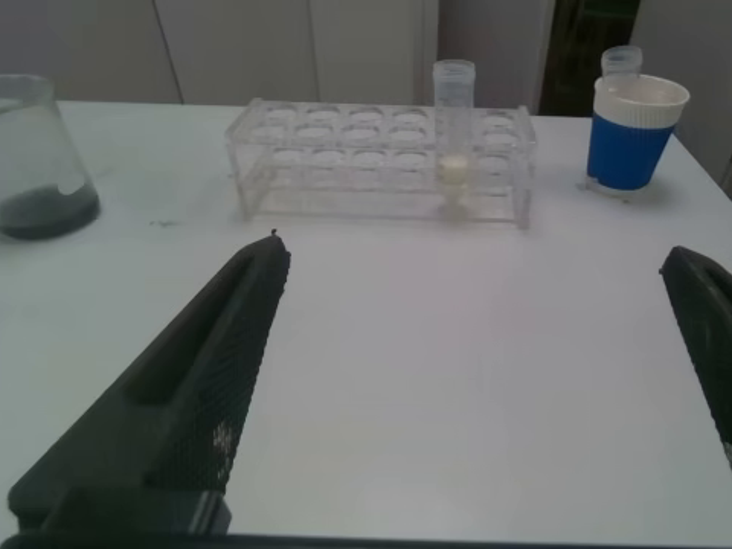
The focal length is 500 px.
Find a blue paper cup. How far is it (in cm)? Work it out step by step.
Location: (639, 109)
Edge pixels: (632, 192), (643, 75)
Size in the image = √((643 - 632)² + (192 - 75)²) = 118 px
Physical size ≈ 10.0 cm
Depth = focal length × physical size / size in the image = 500 × 10.0 / 118 = 42.4 cm
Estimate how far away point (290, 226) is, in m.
0.405
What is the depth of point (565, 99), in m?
2.533
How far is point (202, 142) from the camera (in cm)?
51.9
